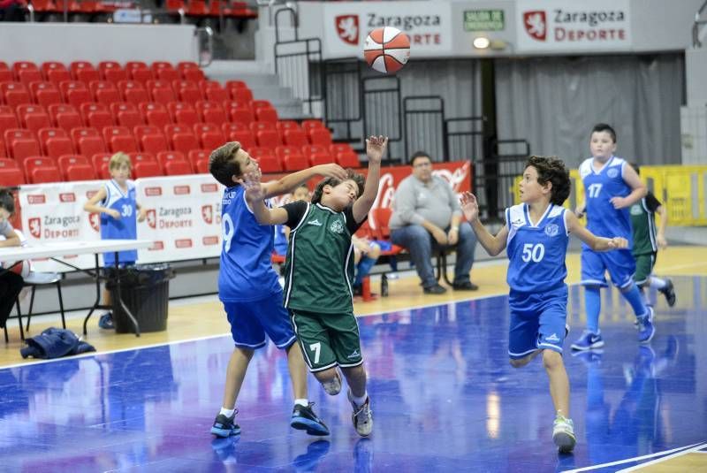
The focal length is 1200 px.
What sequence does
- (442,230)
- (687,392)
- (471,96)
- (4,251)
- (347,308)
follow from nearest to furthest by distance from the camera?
(347,308), (687,392), (4,251), (442,230), (471,96)

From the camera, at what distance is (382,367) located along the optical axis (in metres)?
9.78

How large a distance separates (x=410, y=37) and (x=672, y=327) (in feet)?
39.2

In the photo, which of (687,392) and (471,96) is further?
(471,96)

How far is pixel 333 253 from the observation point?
6.94 m

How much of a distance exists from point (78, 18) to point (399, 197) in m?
9.20

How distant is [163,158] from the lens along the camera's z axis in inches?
631

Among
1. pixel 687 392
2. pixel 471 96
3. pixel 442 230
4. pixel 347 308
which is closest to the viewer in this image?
pixel 347 308

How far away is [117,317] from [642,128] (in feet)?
51.4

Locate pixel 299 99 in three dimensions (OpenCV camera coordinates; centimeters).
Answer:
(-96, -241, 2114)

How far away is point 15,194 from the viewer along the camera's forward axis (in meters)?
13.4

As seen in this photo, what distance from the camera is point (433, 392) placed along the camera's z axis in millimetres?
8617

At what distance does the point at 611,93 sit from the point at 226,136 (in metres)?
10.2

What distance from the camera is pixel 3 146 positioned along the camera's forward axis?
50.4ft

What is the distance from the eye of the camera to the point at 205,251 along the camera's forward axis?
1510 cm

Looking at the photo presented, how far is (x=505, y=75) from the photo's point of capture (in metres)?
24.2

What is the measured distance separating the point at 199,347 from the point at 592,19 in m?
14.3

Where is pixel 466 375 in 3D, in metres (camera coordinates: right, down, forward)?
(0.87, 1.07, 9.26)

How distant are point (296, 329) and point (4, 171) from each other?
8.32 metres

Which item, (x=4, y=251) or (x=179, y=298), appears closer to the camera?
(x=4, y=251)

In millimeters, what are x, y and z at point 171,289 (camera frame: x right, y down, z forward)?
(-2241, 654, 14836)

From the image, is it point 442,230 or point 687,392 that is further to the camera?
point 442,230

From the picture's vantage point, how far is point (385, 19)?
22.1 meters
